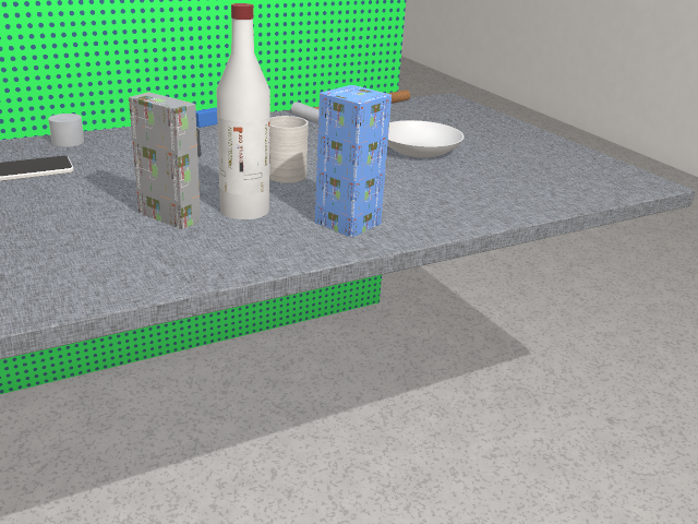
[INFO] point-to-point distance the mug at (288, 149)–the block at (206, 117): 35 cm
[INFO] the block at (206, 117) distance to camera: 146 cm
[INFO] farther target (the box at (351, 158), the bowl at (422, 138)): the bowl
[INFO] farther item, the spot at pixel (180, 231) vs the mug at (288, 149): the mug at (288, 149)
